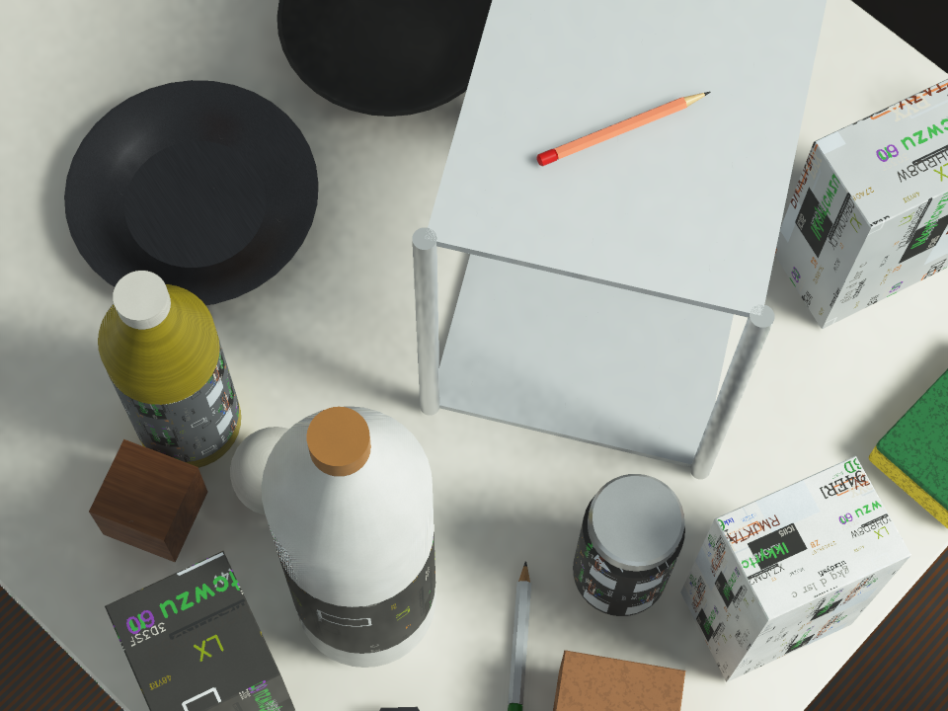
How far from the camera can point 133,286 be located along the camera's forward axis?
101.7 centimetres

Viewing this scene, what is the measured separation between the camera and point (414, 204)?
1.263 meters

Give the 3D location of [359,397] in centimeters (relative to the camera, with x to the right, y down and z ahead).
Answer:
(-7.5, 2.8, 121.0)

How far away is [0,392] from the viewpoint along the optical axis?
120.9 cm

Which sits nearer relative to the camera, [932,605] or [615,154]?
[615,154]

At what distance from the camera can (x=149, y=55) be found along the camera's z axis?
4.279ft

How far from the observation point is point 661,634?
115.4 centimetres

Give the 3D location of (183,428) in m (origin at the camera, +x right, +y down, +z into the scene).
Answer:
(-0.177, 0.044, 1.119)

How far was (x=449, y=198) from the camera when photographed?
979 mm

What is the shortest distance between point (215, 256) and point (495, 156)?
0.317 m

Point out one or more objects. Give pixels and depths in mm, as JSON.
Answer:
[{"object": "pencil", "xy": [519, 641], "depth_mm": 1142}]

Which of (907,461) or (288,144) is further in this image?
(288,144)

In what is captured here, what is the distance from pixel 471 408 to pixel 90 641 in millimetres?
284

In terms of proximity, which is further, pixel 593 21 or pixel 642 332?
pixel 642 332

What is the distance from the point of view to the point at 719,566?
1044 mm

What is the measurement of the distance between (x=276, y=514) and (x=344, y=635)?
161 millimetres

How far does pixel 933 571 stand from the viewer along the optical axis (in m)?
1.928

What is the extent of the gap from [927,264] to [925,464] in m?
0.140
